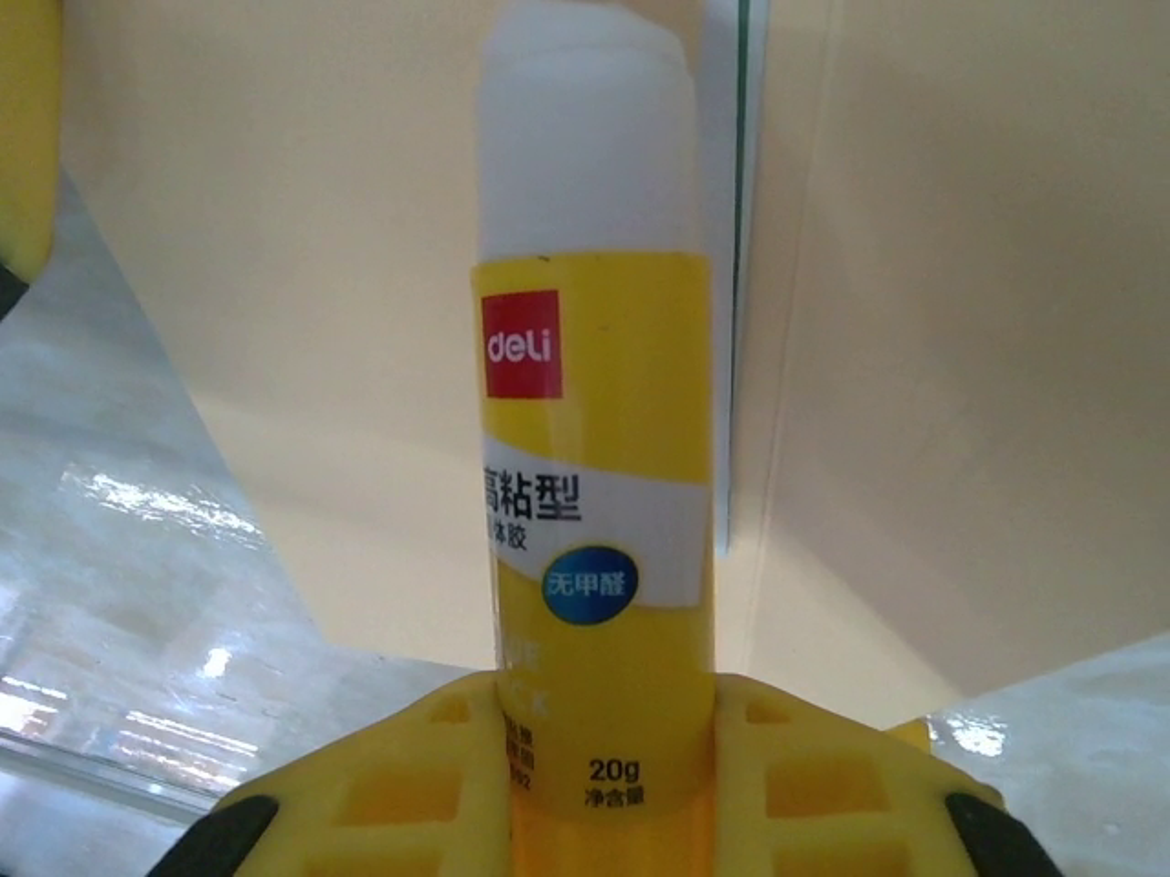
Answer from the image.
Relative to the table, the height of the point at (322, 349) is 0.0 centimeters.
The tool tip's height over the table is 4.5 centimeters.
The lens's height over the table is 8.7 centimeters.
